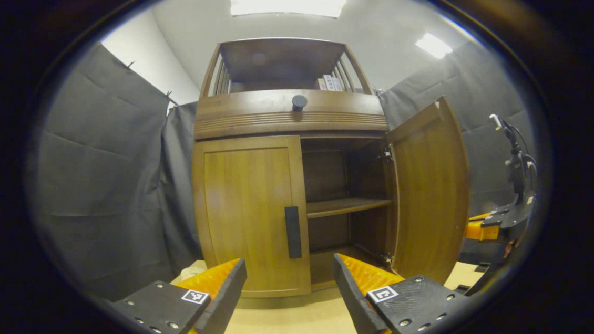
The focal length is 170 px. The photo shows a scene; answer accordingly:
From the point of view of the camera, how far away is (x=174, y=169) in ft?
1.953

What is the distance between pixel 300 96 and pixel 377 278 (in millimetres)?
190

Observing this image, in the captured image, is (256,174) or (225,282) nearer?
(225,282)

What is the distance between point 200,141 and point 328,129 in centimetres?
13.6

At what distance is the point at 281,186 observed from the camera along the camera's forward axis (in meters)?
0.159

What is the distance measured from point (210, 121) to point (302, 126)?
0.322ft

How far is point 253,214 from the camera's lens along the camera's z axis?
5.96 inches

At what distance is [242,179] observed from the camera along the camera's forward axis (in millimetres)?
153

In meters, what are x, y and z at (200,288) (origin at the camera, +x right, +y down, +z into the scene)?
(-0.058, 0.086, 0.066)

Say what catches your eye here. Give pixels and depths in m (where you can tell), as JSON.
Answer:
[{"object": "round black knob", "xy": [298, 101], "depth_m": 0.158}, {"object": "black vertical handle", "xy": [292, 232]}, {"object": "inner shelf", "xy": [347, 206]}, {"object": "brown wooden shoe cabinet", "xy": [284, 115], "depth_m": 0.168}]

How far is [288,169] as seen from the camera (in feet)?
0.532

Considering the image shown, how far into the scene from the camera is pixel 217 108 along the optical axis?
0.521 feet

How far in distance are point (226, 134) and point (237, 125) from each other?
0.015 metres

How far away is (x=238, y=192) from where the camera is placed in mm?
151

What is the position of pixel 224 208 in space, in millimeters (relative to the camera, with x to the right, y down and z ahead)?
(-70, 46, 147)

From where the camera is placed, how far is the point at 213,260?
13.7cm

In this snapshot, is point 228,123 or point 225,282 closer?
point 225,282
